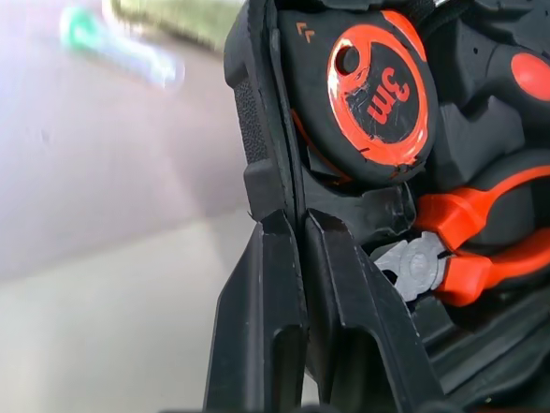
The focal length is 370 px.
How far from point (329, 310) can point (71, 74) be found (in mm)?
239

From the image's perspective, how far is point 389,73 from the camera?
0.374ft

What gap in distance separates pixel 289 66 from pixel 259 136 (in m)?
0.020

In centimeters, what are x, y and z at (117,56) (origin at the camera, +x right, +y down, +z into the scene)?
(-10.8, -10.3, 24.7)

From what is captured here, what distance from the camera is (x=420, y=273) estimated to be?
0.128 meters

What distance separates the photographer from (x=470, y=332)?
13.3 centimetres

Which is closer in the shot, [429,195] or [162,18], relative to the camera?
[429,195]

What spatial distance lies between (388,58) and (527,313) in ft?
0.367

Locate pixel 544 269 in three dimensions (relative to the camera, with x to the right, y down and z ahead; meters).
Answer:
(0.107, 0.025, 0.146)

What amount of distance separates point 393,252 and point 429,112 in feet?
0.159

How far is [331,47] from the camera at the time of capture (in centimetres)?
10.3

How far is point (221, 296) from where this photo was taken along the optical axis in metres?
0.066

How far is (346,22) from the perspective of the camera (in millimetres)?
107

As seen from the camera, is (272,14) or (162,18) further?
(162,18)

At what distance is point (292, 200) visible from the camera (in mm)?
95

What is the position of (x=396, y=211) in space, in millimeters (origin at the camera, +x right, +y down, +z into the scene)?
(41, 2, 124)

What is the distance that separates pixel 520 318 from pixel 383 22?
0.121 m

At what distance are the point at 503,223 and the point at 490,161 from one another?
0.084ft

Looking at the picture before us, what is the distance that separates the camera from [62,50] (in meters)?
0.245

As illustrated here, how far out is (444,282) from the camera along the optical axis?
5.16 inches

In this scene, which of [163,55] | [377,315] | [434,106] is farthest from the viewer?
[163,55]

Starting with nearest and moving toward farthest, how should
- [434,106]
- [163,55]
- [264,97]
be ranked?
1. [264,97]
2. [434,106]
3. [163,55]

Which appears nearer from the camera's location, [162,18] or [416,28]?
[416,28]
